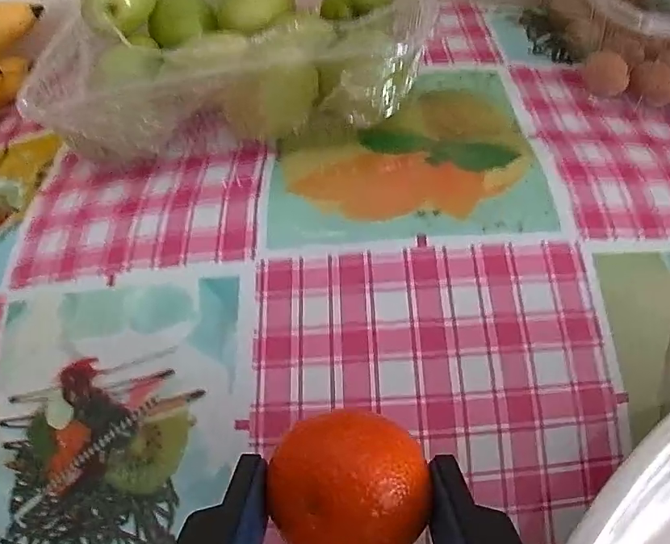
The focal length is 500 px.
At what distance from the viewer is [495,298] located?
0.544 ft

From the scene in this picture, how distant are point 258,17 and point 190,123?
0.079m

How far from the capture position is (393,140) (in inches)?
8.38

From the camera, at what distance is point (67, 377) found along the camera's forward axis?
169mm

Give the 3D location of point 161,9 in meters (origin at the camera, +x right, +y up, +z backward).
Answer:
(-0.097, 0.152, -0.242)

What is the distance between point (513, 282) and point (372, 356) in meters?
0.057

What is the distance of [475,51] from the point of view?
0.252 meters

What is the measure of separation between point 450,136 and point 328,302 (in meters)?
0.097

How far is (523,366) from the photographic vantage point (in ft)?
0.499

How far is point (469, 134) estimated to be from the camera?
211 mm

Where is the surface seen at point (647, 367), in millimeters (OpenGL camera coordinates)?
(109, -30, -146)

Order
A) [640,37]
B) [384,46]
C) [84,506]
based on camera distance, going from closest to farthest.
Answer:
[84,506] → [384,46] → [640,37]

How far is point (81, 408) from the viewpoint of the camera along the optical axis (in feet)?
0.532

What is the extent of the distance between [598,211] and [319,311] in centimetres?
11.9

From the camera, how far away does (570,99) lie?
0.736 ft

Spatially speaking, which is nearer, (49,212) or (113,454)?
(113,454)

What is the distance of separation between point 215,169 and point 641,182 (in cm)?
18.8

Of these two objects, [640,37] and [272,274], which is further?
[640,37]

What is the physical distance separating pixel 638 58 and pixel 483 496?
0.234 meters

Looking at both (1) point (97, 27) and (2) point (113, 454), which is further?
(1) point (97, 27)

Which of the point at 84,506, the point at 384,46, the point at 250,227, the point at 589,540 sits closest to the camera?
the point at 589,540

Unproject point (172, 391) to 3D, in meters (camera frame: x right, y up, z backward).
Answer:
(-0.057, -0.041, -0.162)

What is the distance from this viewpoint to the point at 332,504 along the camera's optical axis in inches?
3.68
